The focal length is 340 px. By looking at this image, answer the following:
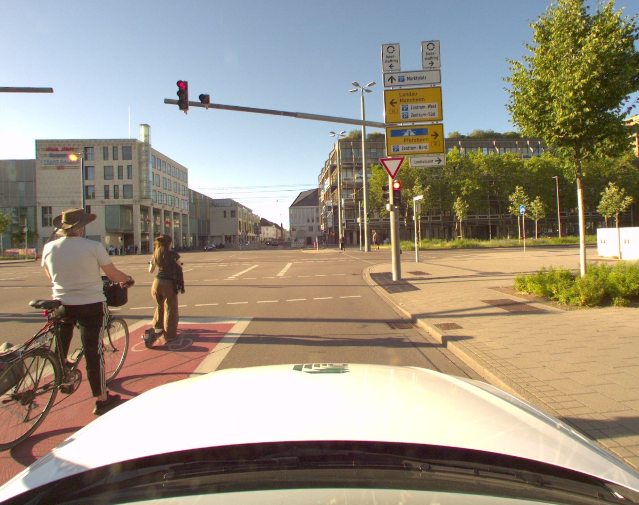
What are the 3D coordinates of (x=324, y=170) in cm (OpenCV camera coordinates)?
(121, -1855, 7627)

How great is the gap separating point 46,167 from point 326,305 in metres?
73.1

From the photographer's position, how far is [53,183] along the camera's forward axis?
5952 cm

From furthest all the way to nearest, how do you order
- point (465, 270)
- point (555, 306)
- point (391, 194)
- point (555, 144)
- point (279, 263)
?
point (391, 194), point (279, 263), point (465, 270), point (555, 144), point (555, 306)

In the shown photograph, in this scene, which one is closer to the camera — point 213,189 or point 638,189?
point 213,189

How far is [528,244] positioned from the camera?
30612mm

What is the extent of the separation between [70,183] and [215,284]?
65.2 m

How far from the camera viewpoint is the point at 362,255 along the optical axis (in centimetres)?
2488

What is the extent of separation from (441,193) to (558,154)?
53.6 metres

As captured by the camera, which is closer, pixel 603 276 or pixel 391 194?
pixel 603 276

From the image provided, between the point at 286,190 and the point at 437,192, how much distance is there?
33816 millimetres

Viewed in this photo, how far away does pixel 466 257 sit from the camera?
20600 millimetres

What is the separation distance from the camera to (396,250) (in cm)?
2980

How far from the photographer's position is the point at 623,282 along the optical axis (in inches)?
256

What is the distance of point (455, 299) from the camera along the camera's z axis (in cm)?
755

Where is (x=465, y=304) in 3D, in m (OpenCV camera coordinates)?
(3.02, 1.05, 7.04)

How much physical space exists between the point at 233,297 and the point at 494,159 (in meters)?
59.6

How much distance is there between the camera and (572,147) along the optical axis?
23.7ft

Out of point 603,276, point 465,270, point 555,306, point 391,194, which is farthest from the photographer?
point 391,194

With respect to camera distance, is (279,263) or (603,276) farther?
(279,263)

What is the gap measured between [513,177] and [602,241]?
4711cm

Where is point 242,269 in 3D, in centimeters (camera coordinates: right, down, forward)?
(-389, 83, 1707)

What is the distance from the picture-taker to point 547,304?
21.3ft
